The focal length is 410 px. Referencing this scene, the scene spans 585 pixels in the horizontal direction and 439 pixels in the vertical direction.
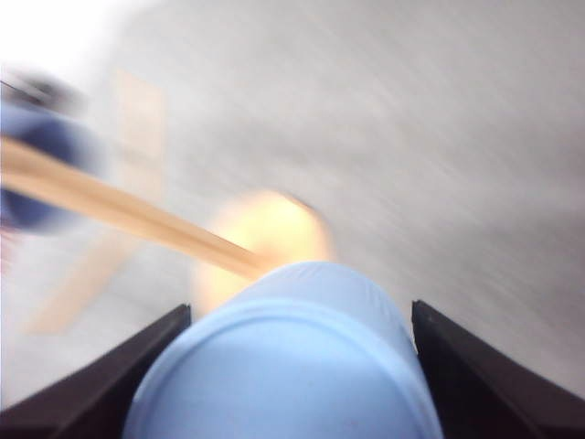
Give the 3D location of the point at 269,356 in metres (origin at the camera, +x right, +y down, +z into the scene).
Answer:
(-0.006, 0.026, 0.079)

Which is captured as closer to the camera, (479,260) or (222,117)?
(479,260)

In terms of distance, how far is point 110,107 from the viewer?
744 mm

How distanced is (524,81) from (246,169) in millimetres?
276

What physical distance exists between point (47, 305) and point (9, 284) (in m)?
0.181

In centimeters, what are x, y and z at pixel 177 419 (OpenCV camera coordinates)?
(-2.4, 4.0, 8.2)

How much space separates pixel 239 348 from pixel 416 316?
59 millimetres

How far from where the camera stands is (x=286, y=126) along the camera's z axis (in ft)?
1.464

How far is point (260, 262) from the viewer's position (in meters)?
0.373

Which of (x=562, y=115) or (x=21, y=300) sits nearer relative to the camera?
(x=562, y=115)

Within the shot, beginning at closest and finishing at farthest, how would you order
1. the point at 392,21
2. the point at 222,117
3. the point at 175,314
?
the point at 175,314 → the point at 392,21 → the point at 222,117

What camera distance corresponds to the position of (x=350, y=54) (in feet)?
1.400

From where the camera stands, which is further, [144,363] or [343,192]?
[343,192]

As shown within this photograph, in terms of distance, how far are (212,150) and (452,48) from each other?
11.48 inches

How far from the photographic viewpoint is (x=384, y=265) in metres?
0.317

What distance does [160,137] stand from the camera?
0.599 m

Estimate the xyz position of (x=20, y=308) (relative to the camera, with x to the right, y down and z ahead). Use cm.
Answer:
(-45.6, 14.7, 67.7)

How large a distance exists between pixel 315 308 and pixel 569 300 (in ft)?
0.726

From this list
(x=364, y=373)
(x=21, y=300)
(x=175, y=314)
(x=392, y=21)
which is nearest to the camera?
(x=364, y=373)

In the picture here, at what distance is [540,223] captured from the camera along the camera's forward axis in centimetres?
26.4

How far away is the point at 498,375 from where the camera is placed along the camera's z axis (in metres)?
0.083

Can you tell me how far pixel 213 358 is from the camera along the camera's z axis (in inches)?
3.25

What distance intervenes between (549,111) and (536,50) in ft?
0.182
